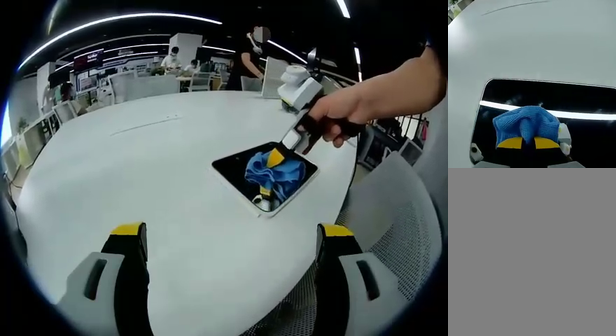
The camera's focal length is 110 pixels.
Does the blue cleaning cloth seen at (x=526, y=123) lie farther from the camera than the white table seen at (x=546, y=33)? no
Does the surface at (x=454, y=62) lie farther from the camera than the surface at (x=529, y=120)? yes
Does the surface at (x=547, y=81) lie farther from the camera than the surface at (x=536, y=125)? yes
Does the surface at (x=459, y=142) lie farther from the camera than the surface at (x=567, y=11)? no
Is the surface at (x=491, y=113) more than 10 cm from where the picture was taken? yes
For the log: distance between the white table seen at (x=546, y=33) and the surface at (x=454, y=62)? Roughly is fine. 27 cm
